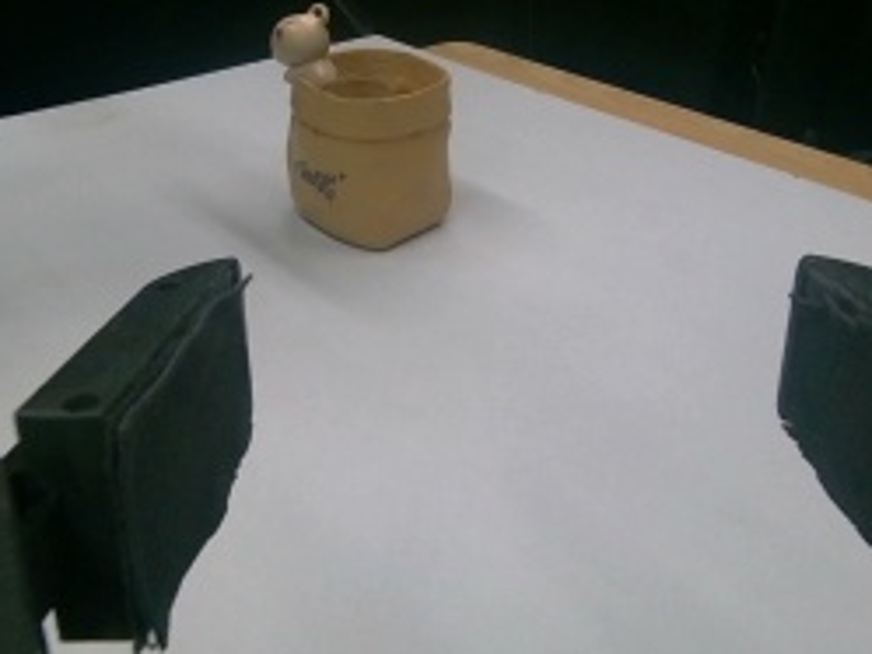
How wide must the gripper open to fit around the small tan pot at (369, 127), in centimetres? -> 7.5 centimetres
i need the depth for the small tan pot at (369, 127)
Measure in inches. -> 13.2 inches
